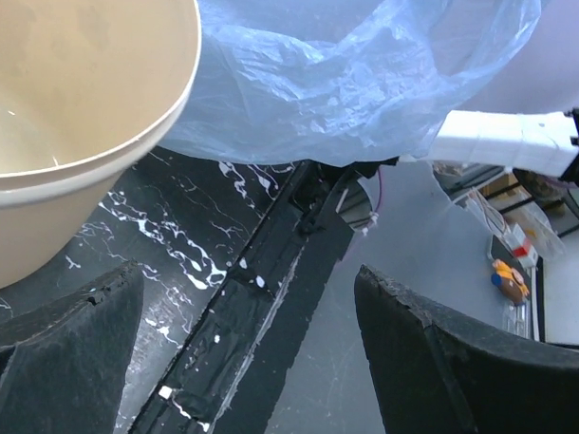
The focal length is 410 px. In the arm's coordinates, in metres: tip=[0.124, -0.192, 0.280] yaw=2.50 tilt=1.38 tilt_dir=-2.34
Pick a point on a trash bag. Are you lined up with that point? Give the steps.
Trash bag: pixel (340, 66)
Where the gripper would land if it went straight down: (68, 355)
Error right in the picture: about 0.103 m
Error up in the picture: about 0.191 m
Picture right, in the arm's axes = (cos(yaw), sin(yaw)) = (cos(2.50), sin(2.50)) = (-0.801, 0.598)
Picture up, in the arm's axes = (-sin(yaw), cos(yaw)) = (-0.598, -0.801)
Move = error right * picture right + error up * picture up = 0.103 * (-0.801, 0.598) + 0.191 * (-0.598, -0.801) = (-0.197, -0.091) m
New position = tip + move = (0.124, -0.192) + (-0.197, -0.091) = (-0.073, -0.283) m
Length of the move = sqrt((-0.197)^2 + (-0.091)^2) = 0.217 m
Lined up (within 0.02 m)? 0.217 >= 0.02, so no
